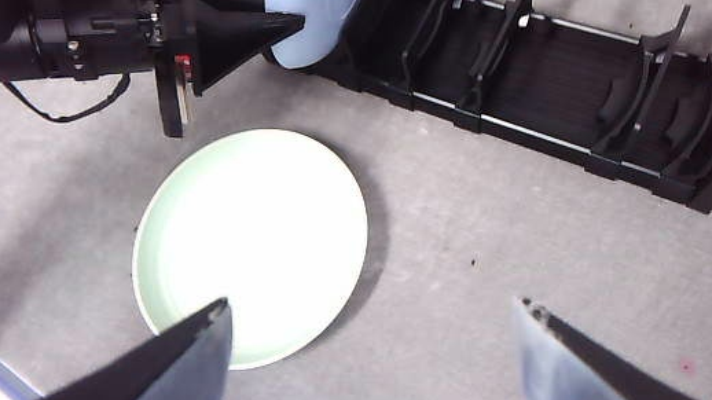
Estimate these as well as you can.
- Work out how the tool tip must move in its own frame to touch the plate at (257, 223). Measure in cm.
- Go 10.6 cm to the left, 14.2 cm down and 36.8 cm forward.
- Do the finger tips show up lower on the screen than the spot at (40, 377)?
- No.
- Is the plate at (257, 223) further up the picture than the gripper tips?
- Yes.
